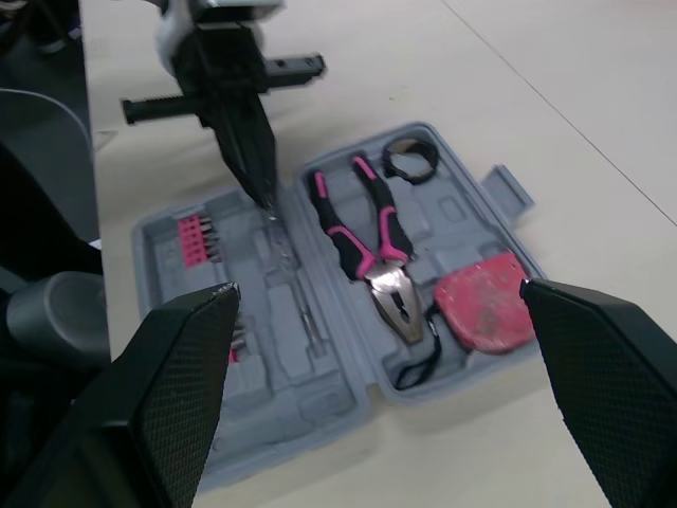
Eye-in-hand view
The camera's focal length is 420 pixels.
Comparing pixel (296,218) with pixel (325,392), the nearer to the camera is pixel (325,392).
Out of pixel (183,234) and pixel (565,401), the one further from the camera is pixel (183,234).
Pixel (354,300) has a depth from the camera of 26.5 centimeters.
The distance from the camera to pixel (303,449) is 21.7 centimeters.
